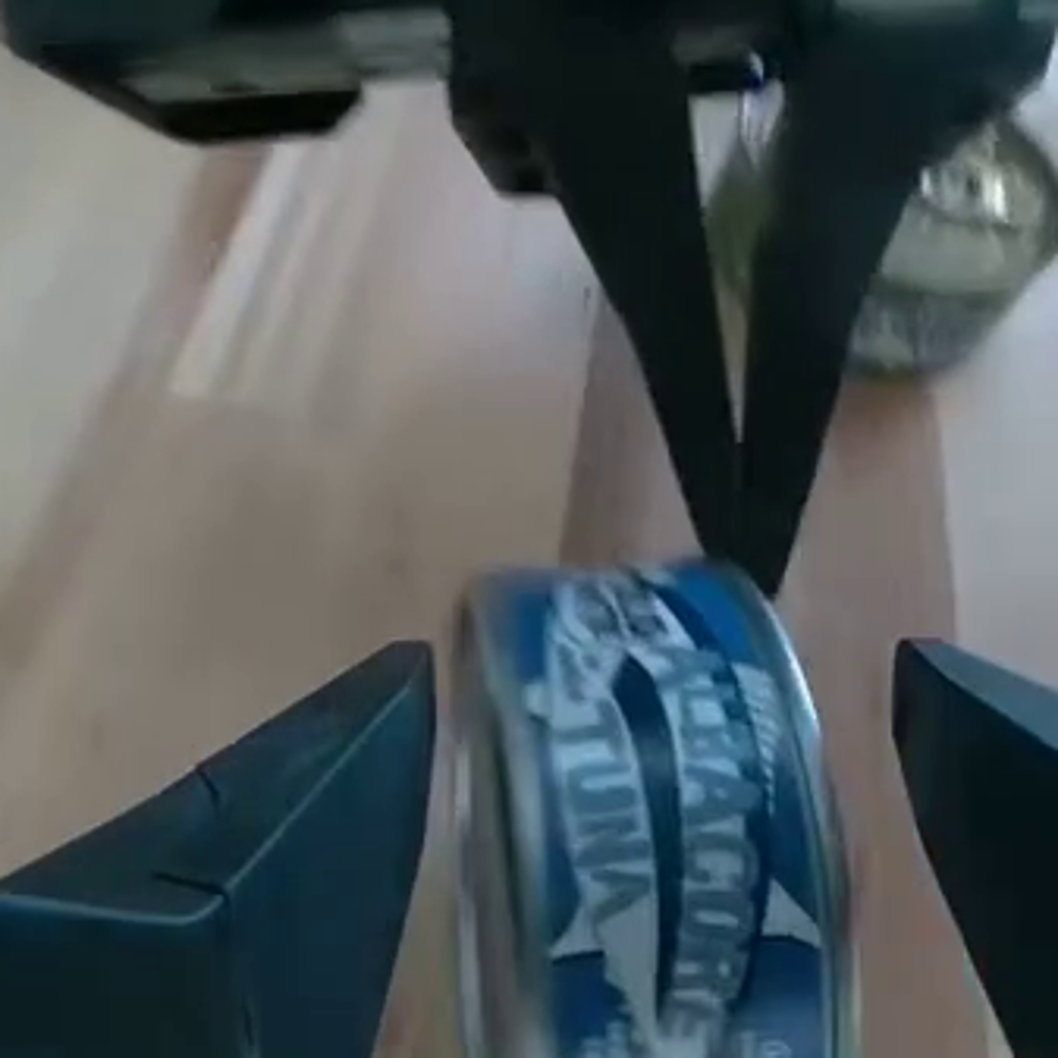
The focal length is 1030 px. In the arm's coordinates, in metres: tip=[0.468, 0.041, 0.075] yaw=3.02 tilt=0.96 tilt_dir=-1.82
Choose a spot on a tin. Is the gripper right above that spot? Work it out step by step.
Tin: pixel (657, 946)
Where the gripper would land: (683, 683)
Gap right in the image ≈ -0.003 m
Gap up in the image ≈ -0.026 m
Image right, in the arm's axes = (cos(yaw), sin(yaw)) = (cos(3.02), sin(3.02)) = (-0.993, 0.121)
Image up, in the arm's axes = (-sin(yaw), cos(yaw)) = (-0.121, -0.993)
Move = gap right * image right + gap up * image up = -0.003 * (-0.993, 0.121) + (-0.026) * (-0.121, -0.993) = (0.006, 0.025) m
Target = tip + move = (0.468, 0.041) + (0.006, 0.025) = (0.474, 0.066) m
Distance to move = sqrt(0.006^2 + 0.025^2) = 0.026 m
Lined up (within 0.02 m)? 0.026 >= 0.02, so no
